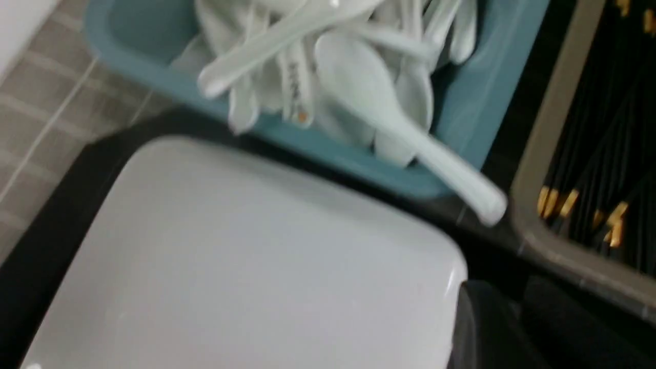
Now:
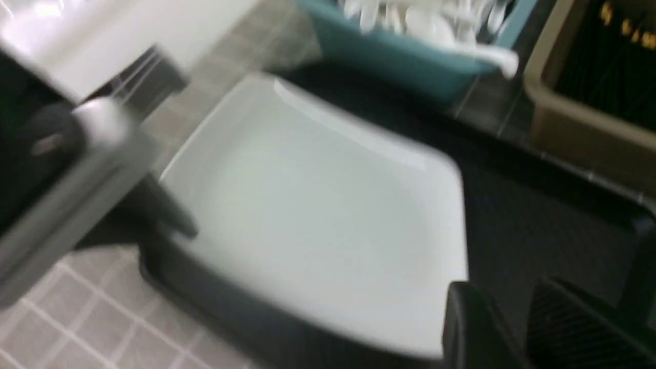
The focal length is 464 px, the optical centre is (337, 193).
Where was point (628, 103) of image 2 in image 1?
out of view
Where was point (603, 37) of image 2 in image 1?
[634, 20]
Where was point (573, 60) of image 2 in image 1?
[585, 69]
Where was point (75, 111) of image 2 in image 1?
moved
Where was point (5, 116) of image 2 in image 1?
out of view
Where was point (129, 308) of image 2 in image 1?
out of view
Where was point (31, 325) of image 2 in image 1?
out of view
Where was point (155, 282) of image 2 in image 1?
out of view
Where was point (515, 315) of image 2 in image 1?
out of view
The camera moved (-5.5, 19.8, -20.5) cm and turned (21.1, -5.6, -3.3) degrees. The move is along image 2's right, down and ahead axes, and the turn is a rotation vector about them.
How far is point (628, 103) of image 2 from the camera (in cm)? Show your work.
Same point in image 1: out of view, so can't triangulate
Estimated depth: about 50.2 cm
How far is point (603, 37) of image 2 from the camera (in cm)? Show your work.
Same point in image 1: (634, 20)
Lens distortion: small
Corrected for the turn = (634, 20) rotated by (-21.1, 5.6, 3.3) degrees = (687, 211)
Disparity in y = 211 - 37 = 174 px
Pixels from centre = 211 - 193 = 18 px
Depth = (focal length * move down - pixels from centre * move ahead) / disparity = (464 * 19.8 - 18 * (-20.5)) / 174 = (9187.2 - (-369)) / 174 = 9556.2 / 174 = 54.9 cm
